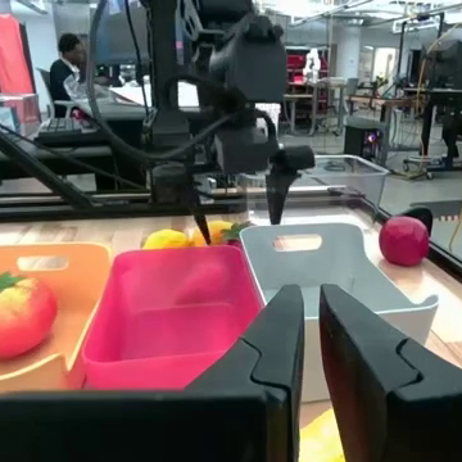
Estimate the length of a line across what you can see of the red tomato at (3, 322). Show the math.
Real span ~ 7.2 cm
Endpoints: (3, 273), (3, 358)
Apparent span = 358 - 273 = 85 px
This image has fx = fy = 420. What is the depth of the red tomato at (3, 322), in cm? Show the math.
Distance = focal length * real span / apparent span = 420 * 7.2 / 85 = 35.6 cm
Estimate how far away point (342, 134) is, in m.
4.817
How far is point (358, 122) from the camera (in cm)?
451.1
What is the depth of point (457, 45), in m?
4.402
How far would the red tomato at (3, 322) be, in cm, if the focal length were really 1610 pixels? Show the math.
Distance = focal length * real span / apparent span = 1610 * 7.2 / 85 = 136.4 cm
